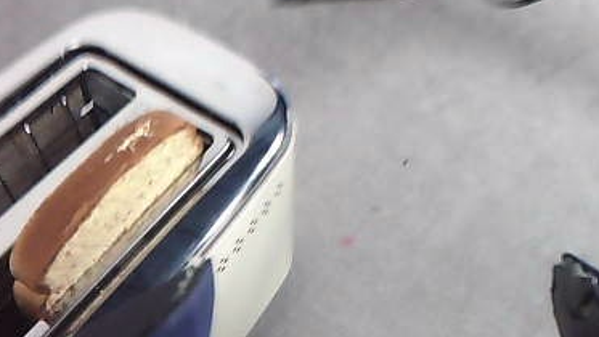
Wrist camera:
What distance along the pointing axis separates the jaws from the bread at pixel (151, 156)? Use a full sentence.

The fingertips would draw level with the bread after a forward move of 7.5 inches.

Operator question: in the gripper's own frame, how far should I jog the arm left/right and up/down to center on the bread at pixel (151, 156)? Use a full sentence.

To center the bread at pixel (151, 156) on the tool axis, the gripper moves 4.2 inches left and 2.1 inches down.

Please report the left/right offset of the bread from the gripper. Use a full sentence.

The left/right gap between the gripper fingers and the bread measures 4.2 inches left.

